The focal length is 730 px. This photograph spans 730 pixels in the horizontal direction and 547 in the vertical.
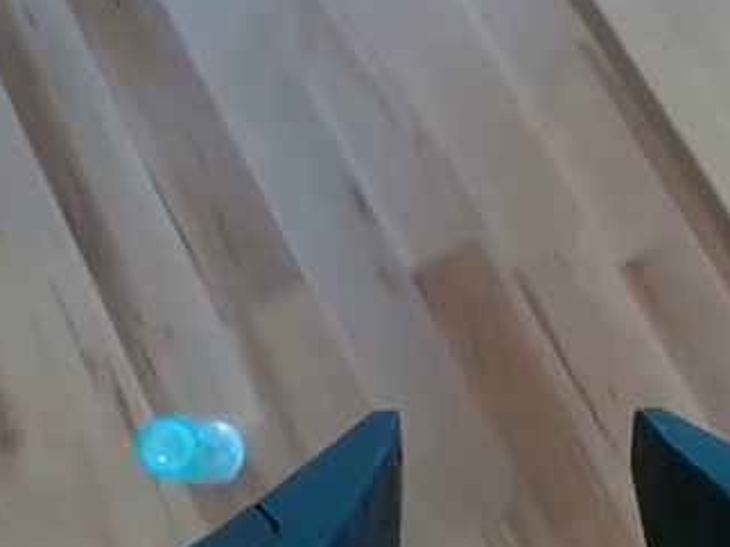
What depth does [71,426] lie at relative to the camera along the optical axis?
0.346m

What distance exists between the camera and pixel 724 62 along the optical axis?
0.688ft

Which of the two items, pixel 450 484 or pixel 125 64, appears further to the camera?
pixel 125 64

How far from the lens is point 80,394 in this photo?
349 millimetres

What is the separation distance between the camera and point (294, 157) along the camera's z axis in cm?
37.3

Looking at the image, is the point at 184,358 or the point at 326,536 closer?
the point at 326,536

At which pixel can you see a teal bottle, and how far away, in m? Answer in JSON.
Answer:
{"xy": [193, 450], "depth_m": 0.279}

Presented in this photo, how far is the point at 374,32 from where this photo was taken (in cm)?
38.8

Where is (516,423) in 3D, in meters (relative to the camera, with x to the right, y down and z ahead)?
(0.071, 0.070, 0.332)

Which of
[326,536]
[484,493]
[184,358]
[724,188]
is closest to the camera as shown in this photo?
[326,536]

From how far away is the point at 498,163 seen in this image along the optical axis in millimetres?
366

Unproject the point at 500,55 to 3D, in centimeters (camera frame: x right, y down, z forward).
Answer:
(7.1, -11.3, 38.1)

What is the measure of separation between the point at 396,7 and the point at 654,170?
0.159m

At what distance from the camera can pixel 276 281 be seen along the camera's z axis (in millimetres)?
357

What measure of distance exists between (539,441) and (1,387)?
0.811 ft

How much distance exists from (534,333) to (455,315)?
3.9 centimetres

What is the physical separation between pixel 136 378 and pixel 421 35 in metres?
0.222

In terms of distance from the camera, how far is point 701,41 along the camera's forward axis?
0.212m
